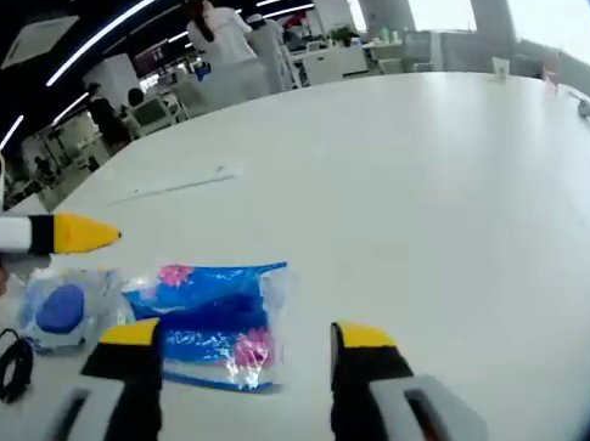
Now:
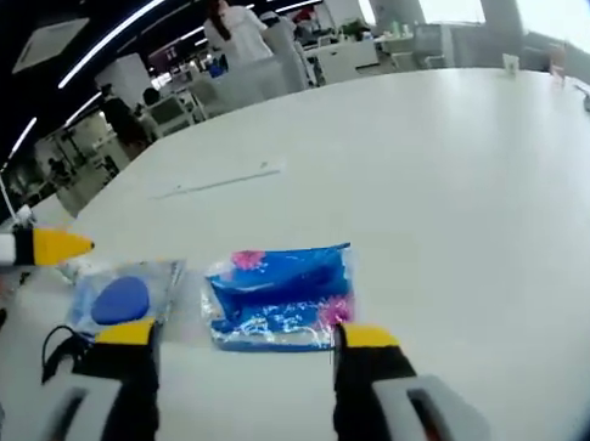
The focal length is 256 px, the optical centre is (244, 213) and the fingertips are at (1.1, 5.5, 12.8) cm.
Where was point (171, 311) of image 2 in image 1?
[96, 325]
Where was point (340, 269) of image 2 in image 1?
[257, 299]
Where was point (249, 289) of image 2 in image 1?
[164, 311]
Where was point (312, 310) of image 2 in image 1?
[229, 341]
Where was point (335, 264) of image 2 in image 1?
[251, 292]
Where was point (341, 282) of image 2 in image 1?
[261, 313]
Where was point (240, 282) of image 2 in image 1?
[159, 301]
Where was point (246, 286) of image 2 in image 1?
[161, 306]
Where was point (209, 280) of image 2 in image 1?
[126, 296]
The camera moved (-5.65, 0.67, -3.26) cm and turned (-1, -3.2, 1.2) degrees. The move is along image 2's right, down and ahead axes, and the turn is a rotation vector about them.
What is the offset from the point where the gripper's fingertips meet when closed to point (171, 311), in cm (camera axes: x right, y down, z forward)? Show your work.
In image 1: (96, 325)
Lens distortion: too large to triangulate
Depth ~ 26.8 cm
Right of the camera ~ -8.4 cm
Down from the camera ~ 11.3 cm
From the fingertips = (right, down, depth) - fingertips = (-8.4, 11.3, 26.8) - (1.1, 5.5, 12.8) = (-9.5, 5.8, 14.0) cm
Would closing now pinch that exact spot? no
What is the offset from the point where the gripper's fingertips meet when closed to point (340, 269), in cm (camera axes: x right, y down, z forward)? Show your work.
In image 1: (257, 299)
Lens distortion: too large to triangulate
Depth ~ 18.9 cm
Right of the camera ~ 7.5 cm
Down from the camera ~ 4.4 cm
From the fingertips = (right, down, depth) - fingertips = (7.5, 4.4, 18.9) - (1.1, 5.5, 12.8) = (6.4, -1.1, 6.1) cm
Would closing now pinch that exact spot? no
